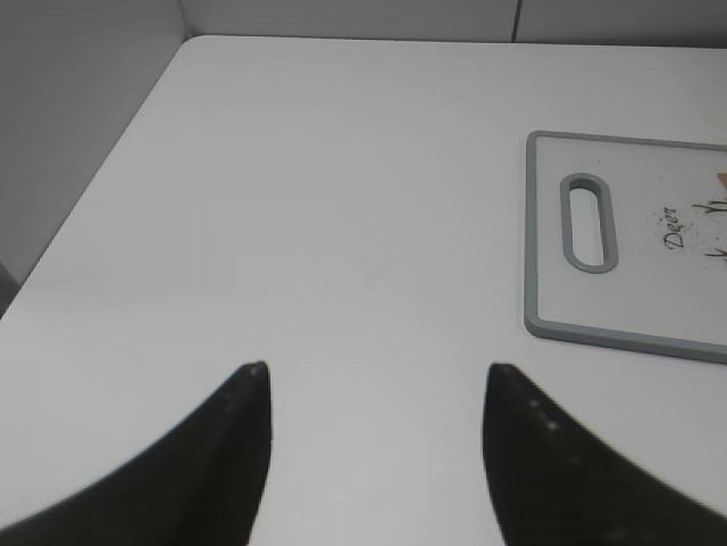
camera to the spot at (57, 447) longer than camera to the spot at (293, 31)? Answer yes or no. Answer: no
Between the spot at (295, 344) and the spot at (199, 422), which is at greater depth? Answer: the spot at (295, 344)
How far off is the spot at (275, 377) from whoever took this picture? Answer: 380 millimetres
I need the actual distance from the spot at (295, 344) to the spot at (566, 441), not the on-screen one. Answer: 322 millimetres
